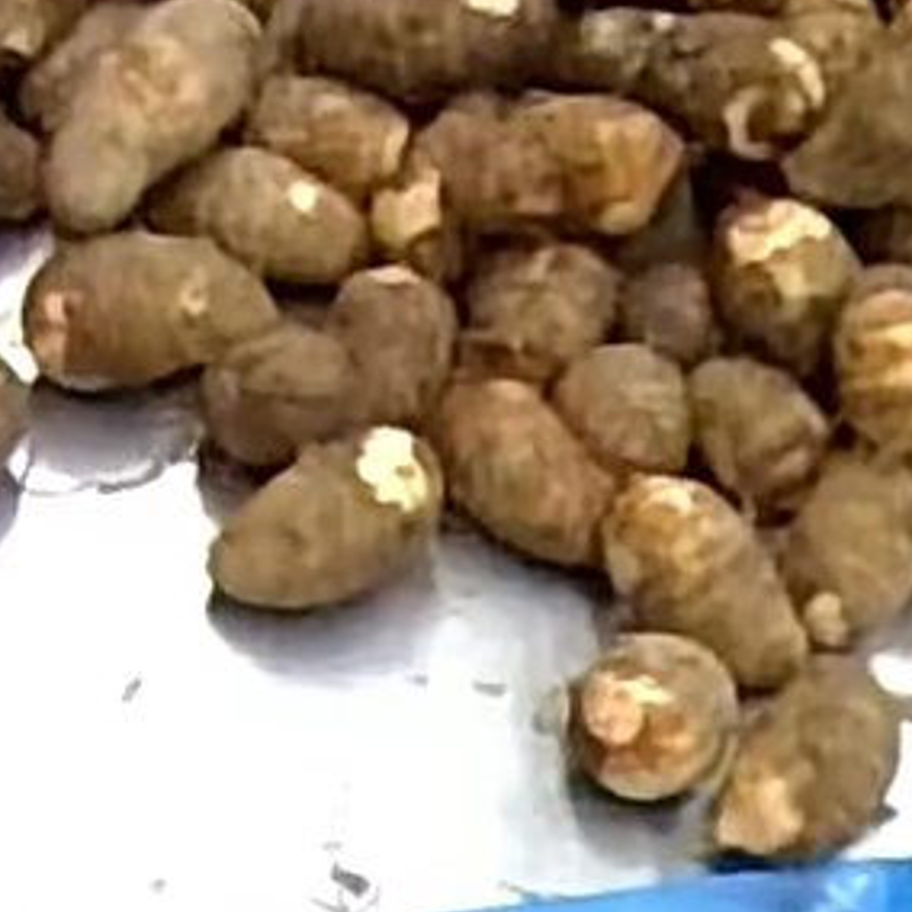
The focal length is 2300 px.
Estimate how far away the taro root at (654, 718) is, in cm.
53.2
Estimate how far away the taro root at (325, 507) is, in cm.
57.0
